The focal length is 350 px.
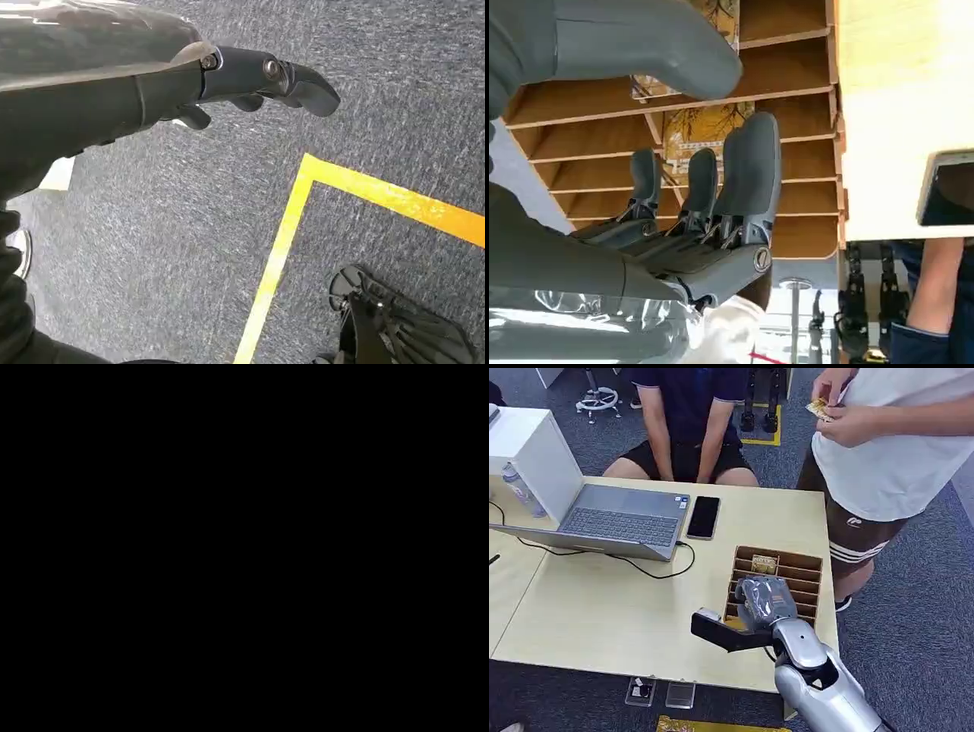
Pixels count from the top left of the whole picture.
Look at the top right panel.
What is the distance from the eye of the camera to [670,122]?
206mm

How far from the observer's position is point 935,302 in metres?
0.676

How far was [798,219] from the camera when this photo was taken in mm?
241

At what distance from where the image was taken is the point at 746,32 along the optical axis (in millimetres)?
162

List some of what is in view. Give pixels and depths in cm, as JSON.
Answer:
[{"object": "card", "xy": [708, 128], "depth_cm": 19.8}]

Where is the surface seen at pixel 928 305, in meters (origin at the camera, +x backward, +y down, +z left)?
(-0.682, 0.246, -0.393)

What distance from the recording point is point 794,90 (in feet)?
0.551

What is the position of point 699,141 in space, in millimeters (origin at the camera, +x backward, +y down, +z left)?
(-197, -22, 17)

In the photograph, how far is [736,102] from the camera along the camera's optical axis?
0.196 metres

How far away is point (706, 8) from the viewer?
0.167 meters

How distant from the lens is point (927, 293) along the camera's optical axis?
2.253ft
